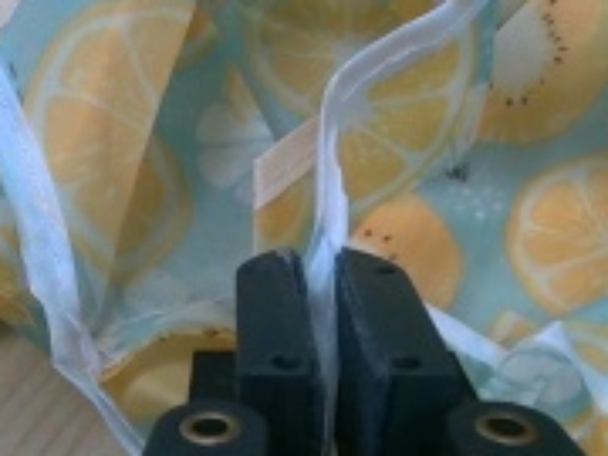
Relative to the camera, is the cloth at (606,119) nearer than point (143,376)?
No.
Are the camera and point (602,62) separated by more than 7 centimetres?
Yes.
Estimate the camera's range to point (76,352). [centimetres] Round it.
Roughly 13 centimetres.
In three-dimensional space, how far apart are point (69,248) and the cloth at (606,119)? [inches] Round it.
Roughly 5 inches.
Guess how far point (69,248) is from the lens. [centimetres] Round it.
Roughly 13 centimetres.
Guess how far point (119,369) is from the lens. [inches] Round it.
Roughly 5 inches.
